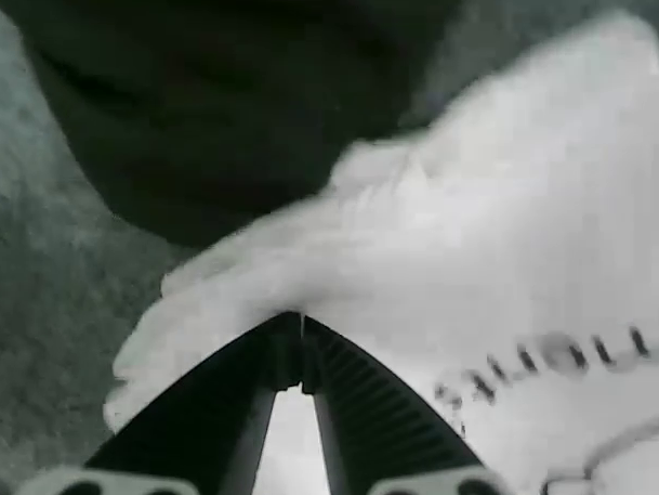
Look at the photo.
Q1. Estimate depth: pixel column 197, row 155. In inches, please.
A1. 4.6 inches

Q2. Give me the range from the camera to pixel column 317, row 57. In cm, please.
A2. 11.0 centimetres

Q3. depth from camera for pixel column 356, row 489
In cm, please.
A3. 7.8 centimetres

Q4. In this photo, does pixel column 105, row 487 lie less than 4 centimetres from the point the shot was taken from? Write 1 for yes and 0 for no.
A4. 0

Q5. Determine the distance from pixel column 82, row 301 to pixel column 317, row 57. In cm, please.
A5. 10.7 centimetres

